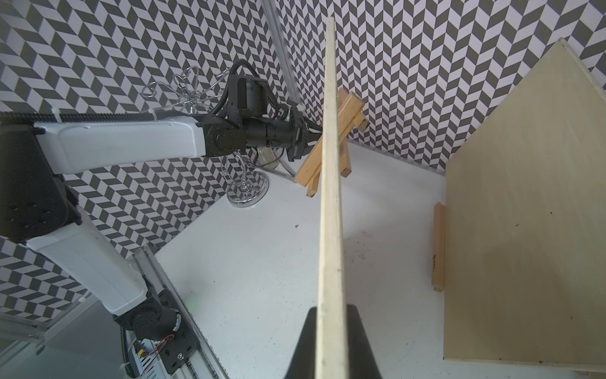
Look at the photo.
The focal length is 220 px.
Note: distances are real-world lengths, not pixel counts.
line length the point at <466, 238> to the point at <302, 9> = 71.0cm
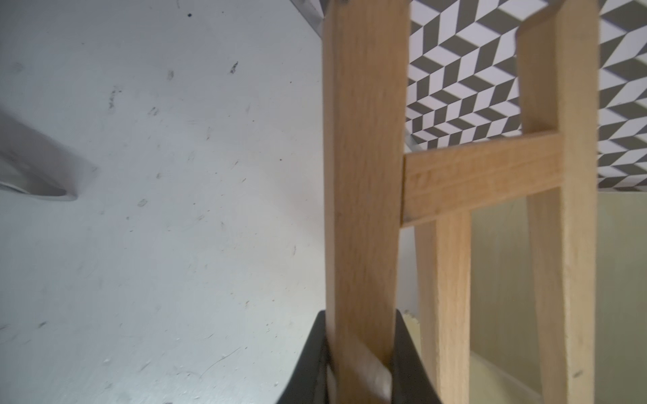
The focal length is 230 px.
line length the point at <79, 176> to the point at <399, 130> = 24.0cm
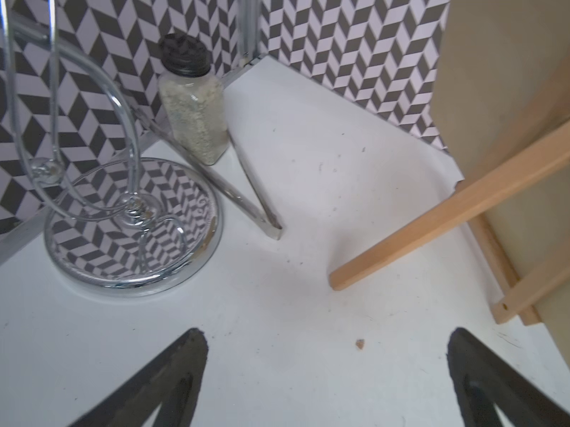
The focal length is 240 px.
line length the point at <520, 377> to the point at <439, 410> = 24.5cm
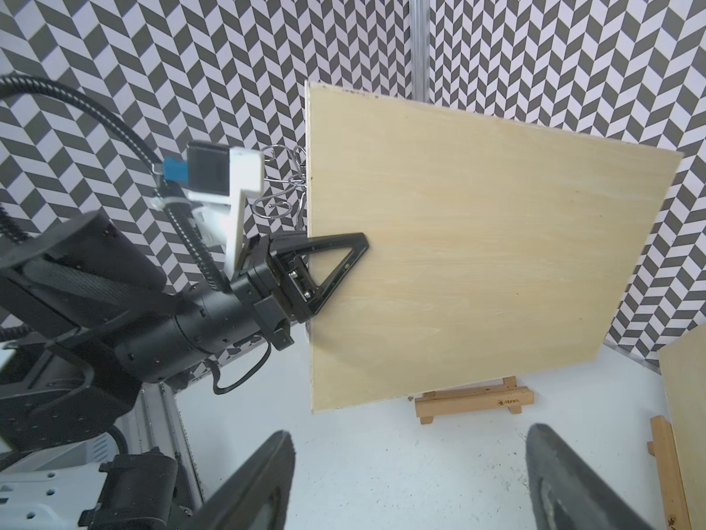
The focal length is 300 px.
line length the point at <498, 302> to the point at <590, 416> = 33.0cm
